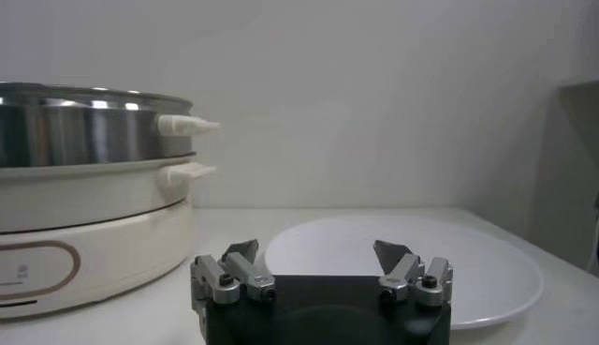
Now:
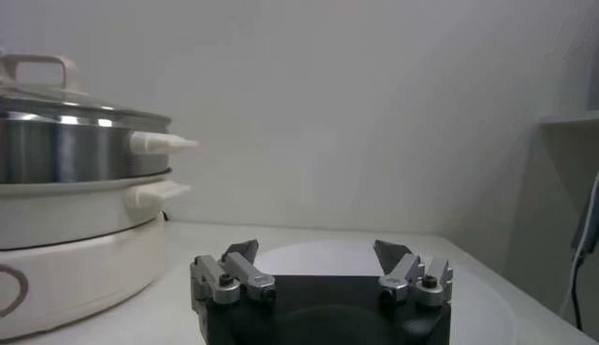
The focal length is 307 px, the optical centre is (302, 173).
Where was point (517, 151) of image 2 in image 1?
[535, 115]
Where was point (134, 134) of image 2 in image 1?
[161, 117]
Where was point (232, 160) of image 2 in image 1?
[249, 144]
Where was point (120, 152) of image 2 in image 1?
[148, 134]
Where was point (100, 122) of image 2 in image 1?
[127, 106]
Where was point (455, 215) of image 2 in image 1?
[474, 184]
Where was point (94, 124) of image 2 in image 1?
[123, 108]
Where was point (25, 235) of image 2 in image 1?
[72, 214]
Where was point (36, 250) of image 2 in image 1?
[82, 228]
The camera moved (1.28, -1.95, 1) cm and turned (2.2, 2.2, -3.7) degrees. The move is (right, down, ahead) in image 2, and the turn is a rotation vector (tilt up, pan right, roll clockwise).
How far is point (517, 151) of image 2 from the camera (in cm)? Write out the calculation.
Match in image 1: (535, 115)
Lens distortion: small
Without the rotation = (535, 115) rotated by (-2.2, -2.2, 3.7) degrees = (518, 143)
Disparity in y = 143 - 151 = -8 px, too small to triangulate
Depth ~ 69.4 cm
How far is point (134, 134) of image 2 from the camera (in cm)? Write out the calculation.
Match in image 1: (161, 117)
Lens distortion: small
Without the rotation = (161, 117) rotated by (-2.2, -2.2, 3.7) degrees = (151, 119)
Disparity in x = 151 - 134 = 17 px
Pixels from centre = 151 - 302 = -151 px
Depth = (focal length * move right - pixels from centre * move ahead) / disparity = (307 * 1.28 - (-151) * 1) / 17 = (392.96 - (-151)) / 17 = 543.96 / 17 = 32.0 cm
